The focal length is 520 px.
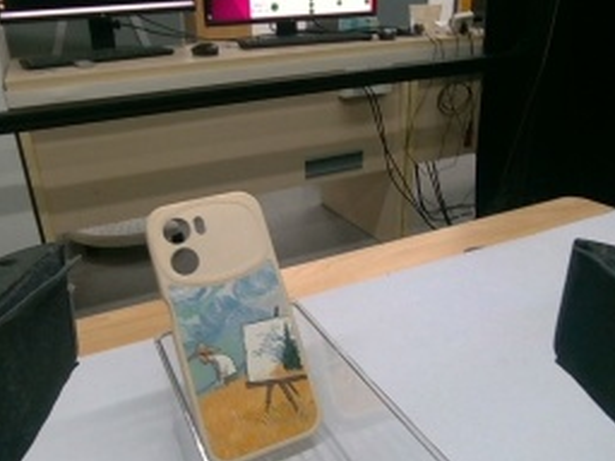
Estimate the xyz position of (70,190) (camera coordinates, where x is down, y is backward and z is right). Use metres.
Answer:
(-0.109, -1.379, -0.654)

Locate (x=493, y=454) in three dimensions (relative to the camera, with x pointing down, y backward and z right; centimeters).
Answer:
(14.1, -33.6, 11.5)

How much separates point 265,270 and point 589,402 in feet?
0.798

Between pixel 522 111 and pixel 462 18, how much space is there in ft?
1.519

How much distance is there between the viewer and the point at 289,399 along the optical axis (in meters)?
0.333

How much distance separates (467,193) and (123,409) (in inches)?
74.73

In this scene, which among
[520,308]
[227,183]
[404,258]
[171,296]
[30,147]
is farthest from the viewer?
[227,183]

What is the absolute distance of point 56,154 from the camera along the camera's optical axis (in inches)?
52.08

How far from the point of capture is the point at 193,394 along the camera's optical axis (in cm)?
30.6

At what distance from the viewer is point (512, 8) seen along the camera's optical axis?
1.471 m

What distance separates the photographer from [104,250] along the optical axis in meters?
2.034

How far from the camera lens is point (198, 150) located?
150.5cm

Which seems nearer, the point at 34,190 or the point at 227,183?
the point at 34,190

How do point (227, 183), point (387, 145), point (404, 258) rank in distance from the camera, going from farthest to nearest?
point (387, 145) → point (227, 183) → point (404, 258)

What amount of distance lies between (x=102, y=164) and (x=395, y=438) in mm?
1258

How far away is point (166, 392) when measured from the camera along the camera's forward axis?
381mm

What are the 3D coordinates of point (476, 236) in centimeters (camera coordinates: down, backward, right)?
(0.8, -66.8, 20.7)

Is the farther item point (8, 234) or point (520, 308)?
point (8, 234)

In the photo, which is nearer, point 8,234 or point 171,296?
point 171,296

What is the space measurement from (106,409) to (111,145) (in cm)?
114.9

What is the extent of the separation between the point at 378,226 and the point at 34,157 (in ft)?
4.186

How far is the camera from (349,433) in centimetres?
34.7

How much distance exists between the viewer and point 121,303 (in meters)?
1.690
